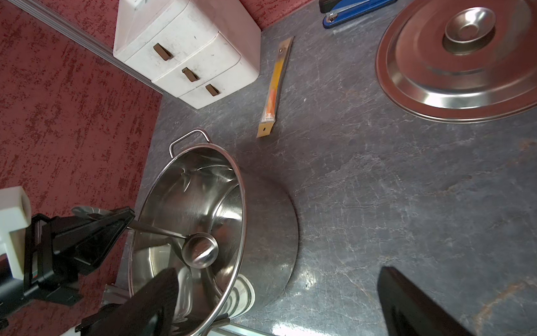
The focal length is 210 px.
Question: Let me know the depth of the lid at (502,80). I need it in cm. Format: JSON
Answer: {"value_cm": 27.8}

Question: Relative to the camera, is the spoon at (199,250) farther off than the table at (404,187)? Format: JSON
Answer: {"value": true}

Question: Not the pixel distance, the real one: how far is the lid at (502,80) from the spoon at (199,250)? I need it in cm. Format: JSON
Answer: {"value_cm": 55.1}

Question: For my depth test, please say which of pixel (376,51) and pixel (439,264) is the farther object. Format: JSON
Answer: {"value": "pixel (376,51)"}

